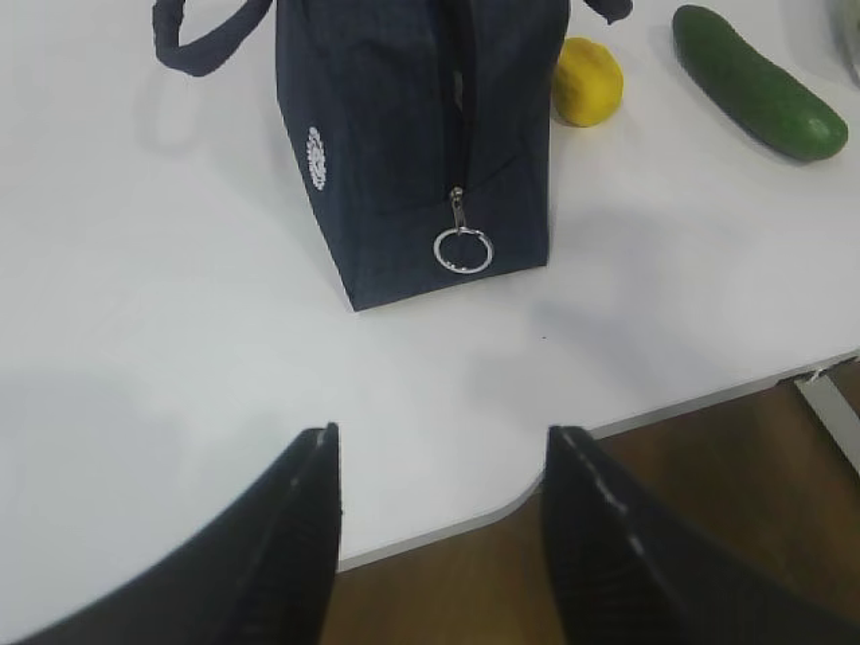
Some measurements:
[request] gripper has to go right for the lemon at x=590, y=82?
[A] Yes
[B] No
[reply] A
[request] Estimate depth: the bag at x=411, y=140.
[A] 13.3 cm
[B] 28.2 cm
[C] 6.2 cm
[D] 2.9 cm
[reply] B
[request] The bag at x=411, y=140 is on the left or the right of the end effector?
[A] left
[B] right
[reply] A
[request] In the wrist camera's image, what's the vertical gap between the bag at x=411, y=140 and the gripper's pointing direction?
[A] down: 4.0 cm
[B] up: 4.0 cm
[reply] B
